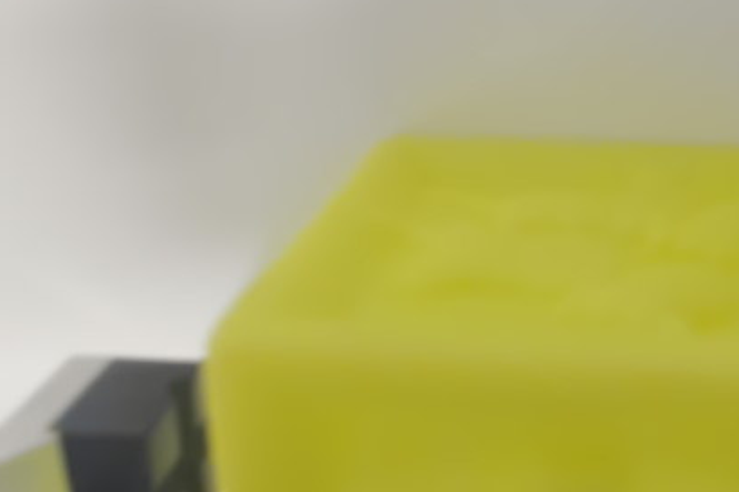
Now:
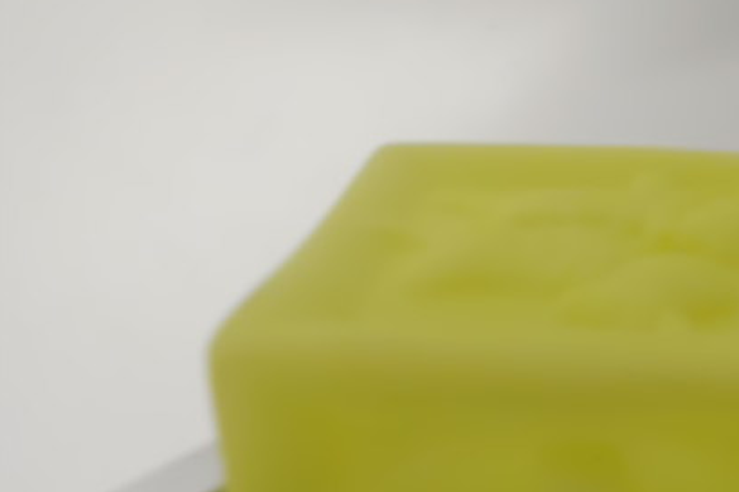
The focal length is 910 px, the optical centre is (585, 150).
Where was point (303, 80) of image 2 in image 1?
[15, 276]
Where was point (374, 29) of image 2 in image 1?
[148, 181]
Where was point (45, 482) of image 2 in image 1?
out of view
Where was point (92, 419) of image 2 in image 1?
out of view
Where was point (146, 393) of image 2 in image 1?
out of view
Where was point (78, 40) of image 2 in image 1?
out of view
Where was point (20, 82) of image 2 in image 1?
out of view
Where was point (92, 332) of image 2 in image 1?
out of view
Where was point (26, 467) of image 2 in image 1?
out of view
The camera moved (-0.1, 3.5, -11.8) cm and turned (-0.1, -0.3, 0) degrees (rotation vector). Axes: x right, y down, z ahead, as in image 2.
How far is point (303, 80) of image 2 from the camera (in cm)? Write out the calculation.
In image 1: (15, 276)
Lens distortion: small
Without the rotation = (15, 276) rotated by (0.1, 0.3, 0) degrees = (22, 274)
Parallax in x = 22 - 303 = -281 px
Pixels from centre = 22 - 585 = -563 px
Depth = (focal length × move right - pixels from centre × move ahead) / parallax = (910 × (-0.1) - (-563) × (-11.8)) / (-281) = (-91 - 6643.4) / (-281) = -6734.4 / (-281) = 24.0 cm
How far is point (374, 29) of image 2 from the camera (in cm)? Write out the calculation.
In image 1: (148, 181)
Lens distortion: small
Without the rotation = (148, 181) rotated by (0.1, 0.3, 0) degrees = (154, 179)
Parallax in x = 154 - 374 = -220 px
Pixels from centre = 154 - 585 = -431 px
Depth = (focal length × move right - pixels from centre × move ahead) / parallax = (910 × (-0.1) - (-431) × (-11.8)) / (-220) = (-91 - 5085.8) / (-220) = -5176.8 / (-220) = 23.5 cm
